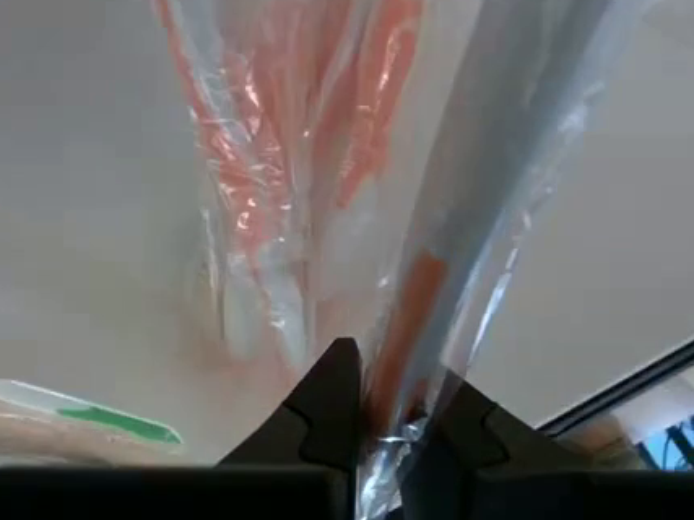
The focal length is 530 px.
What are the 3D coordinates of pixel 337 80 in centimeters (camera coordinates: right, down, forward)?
(-0.3, -4.5, 13.4)

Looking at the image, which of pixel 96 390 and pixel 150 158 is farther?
pixel 96 390

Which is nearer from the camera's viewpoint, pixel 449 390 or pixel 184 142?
pixel 449 390

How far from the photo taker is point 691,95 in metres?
0.171

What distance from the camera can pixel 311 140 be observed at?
0.466 feet

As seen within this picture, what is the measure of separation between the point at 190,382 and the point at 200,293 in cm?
5.2

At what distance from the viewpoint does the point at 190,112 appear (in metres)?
0.137

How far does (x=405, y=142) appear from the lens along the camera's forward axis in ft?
0.499

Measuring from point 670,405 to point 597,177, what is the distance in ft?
0.706

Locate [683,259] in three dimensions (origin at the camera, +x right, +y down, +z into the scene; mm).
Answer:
(141, 0, 227)

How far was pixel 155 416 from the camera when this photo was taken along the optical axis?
22.6cm

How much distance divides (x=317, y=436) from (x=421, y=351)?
1.19 inches

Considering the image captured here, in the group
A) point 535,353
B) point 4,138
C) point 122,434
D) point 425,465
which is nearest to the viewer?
point 425,465

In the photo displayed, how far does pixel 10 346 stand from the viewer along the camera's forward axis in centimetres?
18.3

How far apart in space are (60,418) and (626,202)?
0.782 ft

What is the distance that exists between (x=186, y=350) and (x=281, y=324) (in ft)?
0.156

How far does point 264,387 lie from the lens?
8.54 inches

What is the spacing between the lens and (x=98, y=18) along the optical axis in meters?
0.120

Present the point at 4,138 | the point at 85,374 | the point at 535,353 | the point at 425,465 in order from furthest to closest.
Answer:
the point at 535,353, the point at 85,374, the point at 4,138, the point at 425,465

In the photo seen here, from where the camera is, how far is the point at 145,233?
6.40 inches

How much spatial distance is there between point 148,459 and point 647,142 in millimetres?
243

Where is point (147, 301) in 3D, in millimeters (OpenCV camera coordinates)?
(-70, 14, 181)

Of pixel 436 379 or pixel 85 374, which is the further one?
pixel 85 374
